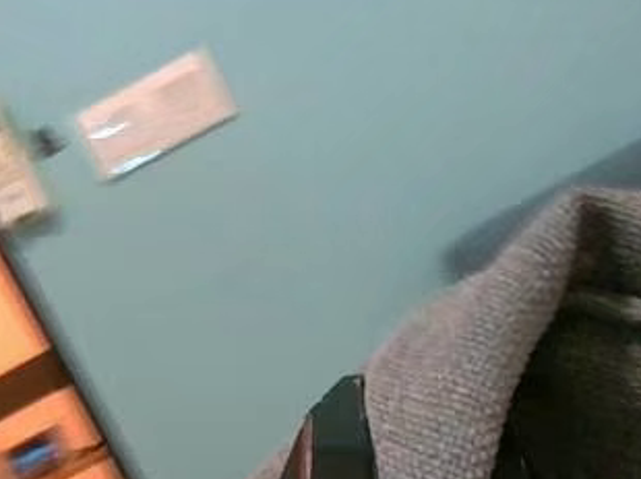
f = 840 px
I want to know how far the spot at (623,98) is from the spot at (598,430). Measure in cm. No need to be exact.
Roughly 83 cm.

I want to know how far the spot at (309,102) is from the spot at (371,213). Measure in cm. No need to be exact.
Roughly 13 cm.

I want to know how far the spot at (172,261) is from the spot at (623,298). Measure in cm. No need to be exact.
Roughly 79 cm.

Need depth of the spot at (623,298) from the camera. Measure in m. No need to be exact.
Roughly 0.09 m.

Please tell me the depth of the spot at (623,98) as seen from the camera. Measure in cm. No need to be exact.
Roughly 86 cm.

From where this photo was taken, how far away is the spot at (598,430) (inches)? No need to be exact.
Roughly 4 in.

